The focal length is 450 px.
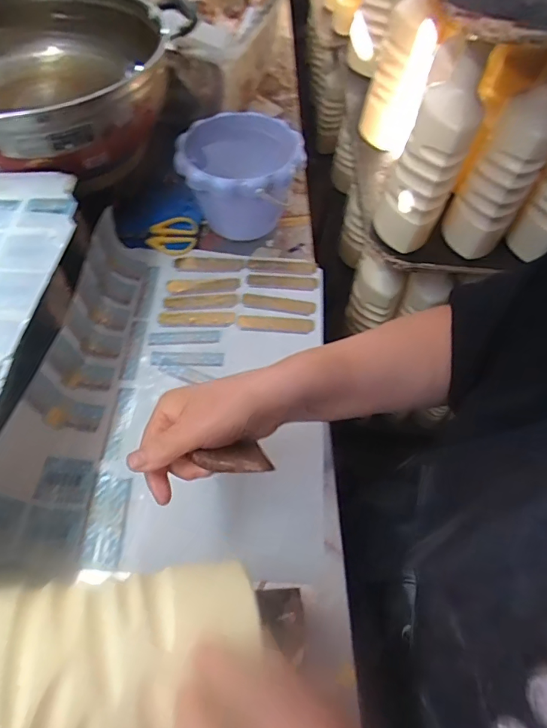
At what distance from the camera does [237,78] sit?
70.3 centimetres

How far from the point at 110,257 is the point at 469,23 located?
1.441 feet

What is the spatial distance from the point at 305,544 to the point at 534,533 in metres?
0.231

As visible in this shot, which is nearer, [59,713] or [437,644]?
[59,713]

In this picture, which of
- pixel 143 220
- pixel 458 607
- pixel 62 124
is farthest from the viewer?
pixel 143 220

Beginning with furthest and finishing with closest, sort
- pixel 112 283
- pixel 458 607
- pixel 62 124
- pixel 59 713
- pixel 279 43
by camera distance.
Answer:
pixel 279 43, pixel 112 283, pixel 62 124, pixel 458 607, pixel 59 713

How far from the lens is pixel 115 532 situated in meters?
0.422

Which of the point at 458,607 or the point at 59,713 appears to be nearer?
the point at 59,713

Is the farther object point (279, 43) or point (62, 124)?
point (279, 43)

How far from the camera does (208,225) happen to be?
0.644 meters

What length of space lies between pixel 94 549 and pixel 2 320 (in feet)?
0.725

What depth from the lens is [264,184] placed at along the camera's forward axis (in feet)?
1.737

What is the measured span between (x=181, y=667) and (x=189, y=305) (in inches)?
15.90

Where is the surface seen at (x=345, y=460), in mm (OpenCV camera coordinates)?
(71, 95, 442)

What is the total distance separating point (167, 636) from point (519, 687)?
0.625 ft

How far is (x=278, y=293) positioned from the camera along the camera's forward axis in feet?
1.899

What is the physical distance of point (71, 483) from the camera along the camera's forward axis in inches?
17.40

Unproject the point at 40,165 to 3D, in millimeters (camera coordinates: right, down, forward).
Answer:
(-250, -214, 485)

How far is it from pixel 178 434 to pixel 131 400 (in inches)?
7.36

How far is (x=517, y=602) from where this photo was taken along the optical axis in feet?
0.819

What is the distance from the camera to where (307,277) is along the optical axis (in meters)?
0.598

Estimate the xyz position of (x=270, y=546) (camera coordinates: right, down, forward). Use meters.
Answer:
(-0.003, 0.178, 0.439)

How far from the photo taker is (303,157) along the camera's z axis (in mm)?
562
